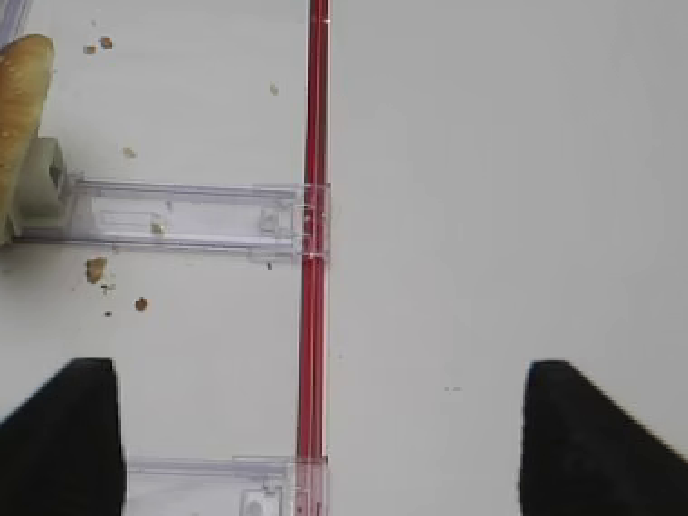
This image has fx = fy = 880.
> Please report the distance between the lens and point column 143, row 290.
Roughly 0.382 m.
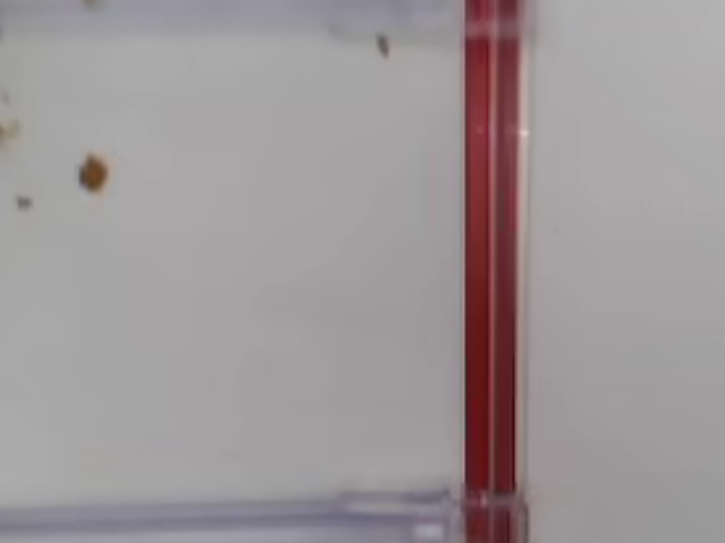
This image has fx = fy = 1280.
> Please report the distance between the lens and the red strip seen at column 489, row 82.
Roughly 0.228 m.
